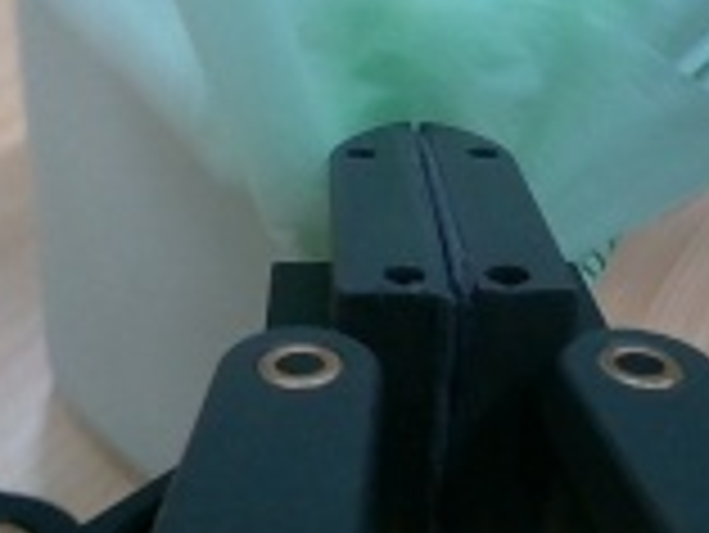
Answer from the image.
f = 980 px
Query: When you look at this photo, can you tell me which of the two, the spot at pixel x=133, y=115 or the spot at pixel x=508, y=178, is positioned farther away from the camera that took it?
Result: spot at pixel x=133, y=115
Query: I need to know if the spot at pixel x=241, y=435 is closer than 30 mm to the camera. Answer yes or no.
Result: no
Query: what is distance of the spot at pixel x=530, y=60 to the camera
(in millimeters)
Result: 139
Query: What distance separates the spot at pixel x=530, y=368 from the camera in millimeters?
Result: 81
